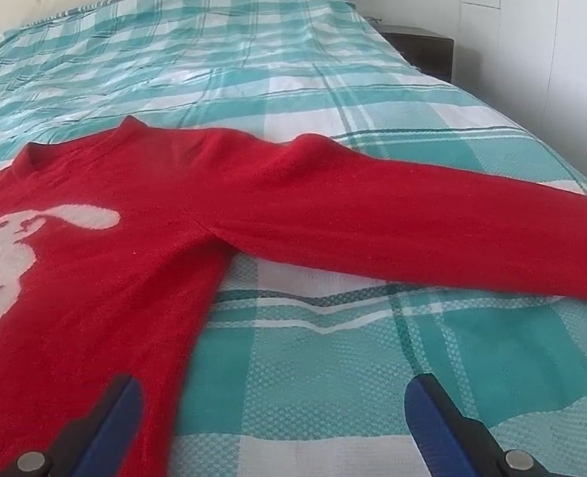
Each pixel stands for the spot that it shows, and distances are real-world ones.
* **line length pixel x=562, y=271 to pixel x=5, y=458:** 299 millimeters
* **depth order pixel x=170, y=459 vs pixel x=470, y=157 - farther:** pixel x=470, y=157
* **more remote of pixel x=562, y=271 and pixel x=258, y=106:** pixel x=258, y=106
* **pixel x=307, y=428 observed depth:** 147 millimeters
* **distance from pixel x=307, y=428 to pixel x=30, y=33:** 1791 millimeters
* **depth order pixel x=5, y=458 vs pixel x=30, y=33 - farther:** pixel x=30, y=33
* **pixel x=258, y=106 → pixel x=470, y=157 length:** 246 millimeters
